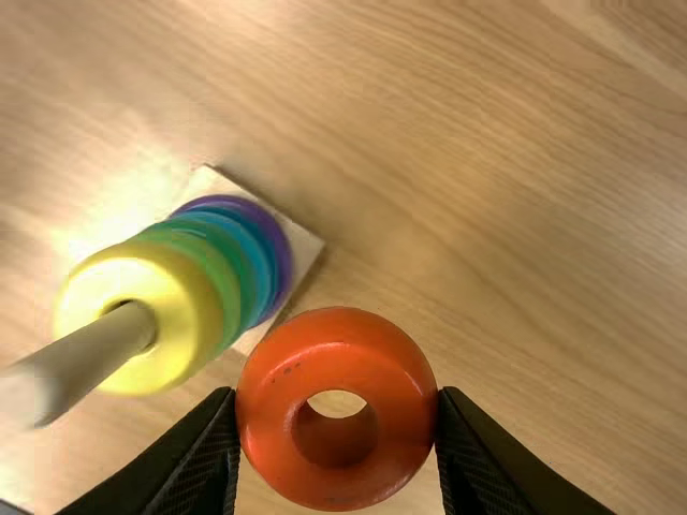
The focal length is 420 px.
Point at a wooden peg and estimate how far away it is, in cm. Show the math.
Pixel: (91, 346)
Edges: (63, 337), (91, 389)
Size in the image = √((91 − 63)² + (389 − 337)²) = 59 px
Real size ≈ 1.4 cm
Depth = focal length × real size / size in the image = 420 × 1.4 / 59 = 10.0 cm
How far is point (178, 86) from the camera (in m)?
0.247
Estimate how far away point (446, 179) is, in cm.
26.0
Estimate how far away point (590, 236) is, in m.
0.268
